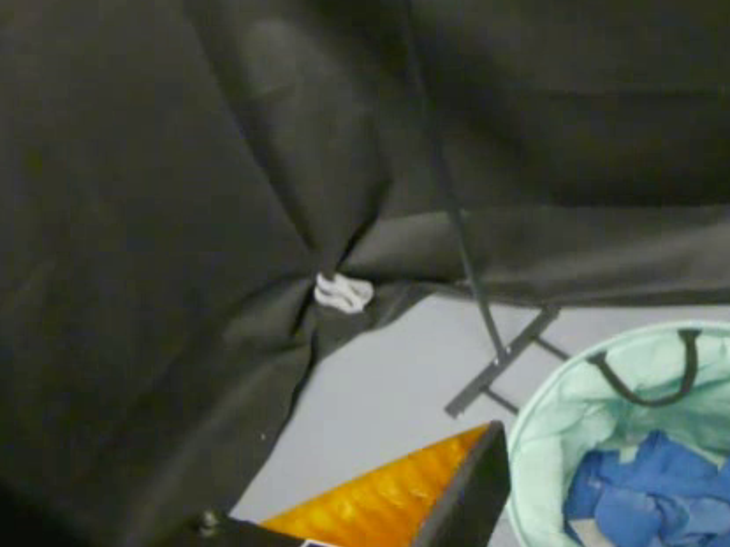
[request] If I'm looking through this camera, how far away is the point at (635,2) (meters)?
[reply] Approximately 0.482 m
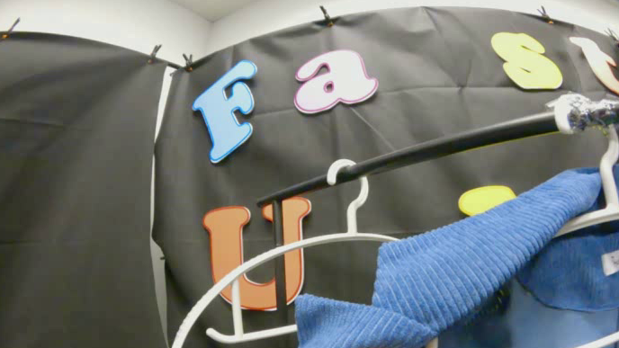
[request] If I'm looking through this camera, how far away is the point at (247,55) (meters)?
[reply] Approximately 0.803 m
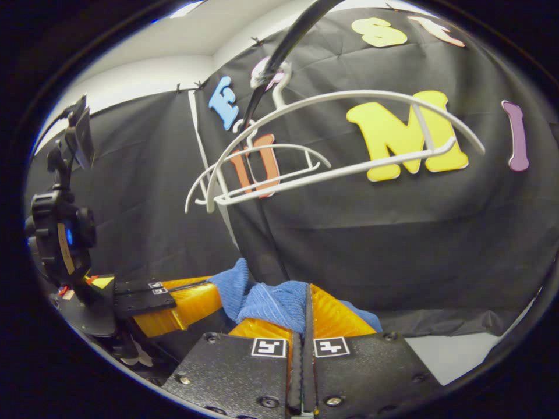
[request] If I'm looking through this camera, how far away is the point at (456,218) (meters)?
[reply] Approximately 0.400 m
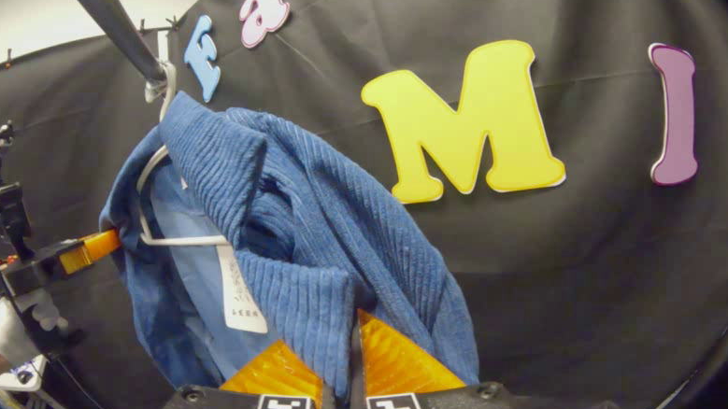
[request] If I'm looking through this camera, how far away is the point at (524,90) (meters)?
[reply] Approximately 0.422 m
